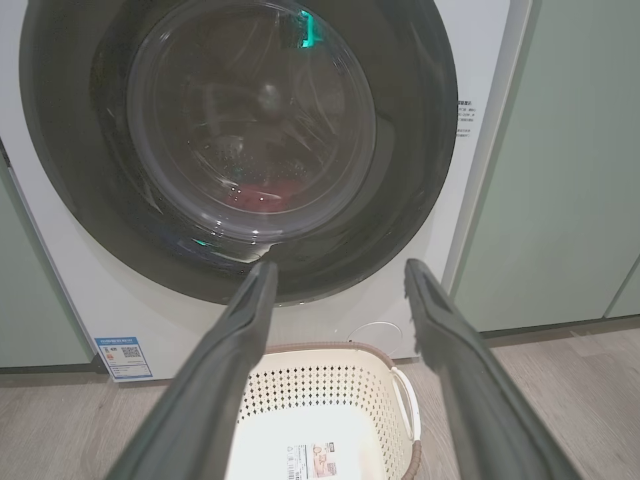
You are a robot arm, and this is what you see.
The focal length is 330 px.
Compute the depth of the surface at x=258, y=440 in camera coordinates. It's roughly 56.3 cm from the lens.
If you measured straight from the surface at x=107, y=275 to the surface at x=191, y=381 with a ruler, what would you get? 51.8 cm or so.
The surface at x=191, y=381 is less than 4 cm from camera, true? Write 1 for yes and 0 for no. 0
Seen from the camera, which is farther off, the surface at x=375, y=138 or the surface at x=107, y=275? The surface at x=107, y=275 is deeper.
Find the depth of the surface at x=547, y=191. It's roughly 49.1 cm from the lens.
Along the viewing direction, how far away is the surface at x=191, y=375? Roughly 7.2 cm from the viewpoint.
I need the actual distance from the surface at x=443, y=133 to the surface at x=547, y=191, not the on-screen one. That's roughly 24.0 cm.
Where along the depth axis is the surface at x=443, y=133, counting from the camera? The surface at x=443, y=133 sits about 39.3 cm away.
